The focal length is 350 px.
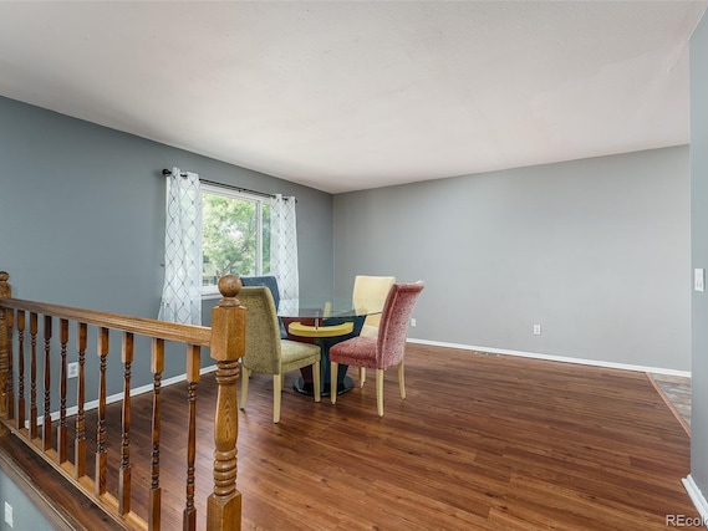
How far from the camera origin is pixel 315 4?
5.17 ft

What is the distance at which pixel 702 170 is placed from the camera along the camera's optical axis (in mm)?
1594

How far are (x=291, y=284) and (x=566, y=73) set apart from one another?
11.7ft

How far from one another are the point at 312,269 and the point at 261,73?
3.45m

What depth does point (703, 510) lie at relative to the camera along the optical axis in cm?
159

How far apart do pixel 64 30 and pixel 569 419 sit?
389cm

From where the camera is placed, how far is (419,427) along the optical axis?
246 centimetres

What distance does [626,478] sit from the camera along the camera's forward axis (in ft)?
6.17

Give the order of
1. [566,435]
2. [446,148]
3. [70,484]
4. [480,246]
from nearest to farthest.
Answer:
[70,484]
[566,435]
[446,148]
[480,246]

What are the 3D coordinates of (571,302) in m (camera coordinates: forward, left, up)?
(4.09, -2.52, -0.43)

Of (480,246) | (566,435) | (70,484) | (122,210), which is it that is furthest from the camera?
(480,246)

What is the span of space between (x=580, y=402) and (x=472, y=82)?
8.68 feet

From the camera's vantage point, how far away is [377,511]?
5.33 feet

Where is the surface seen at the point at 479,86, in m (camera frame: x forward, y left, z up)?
(2.34, -0.83, 1.19)

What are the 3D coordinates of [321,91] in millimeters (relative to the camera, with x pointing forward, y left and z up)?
(2366, 222, 1182)

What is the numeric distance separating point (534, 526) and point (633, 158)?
12.8ft

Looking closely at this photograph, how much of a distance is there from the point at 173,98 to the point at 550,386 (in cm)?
396

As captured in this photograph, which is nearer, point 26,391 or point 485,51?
point 485,51

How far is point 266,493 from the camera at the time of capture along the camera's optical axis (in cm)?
175

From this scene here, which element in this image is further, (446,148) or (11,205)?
(446,148)

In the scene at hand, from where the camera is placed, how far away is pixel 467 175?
4691mm

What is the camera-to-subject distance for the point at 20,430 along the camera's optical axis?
2106 millimetres
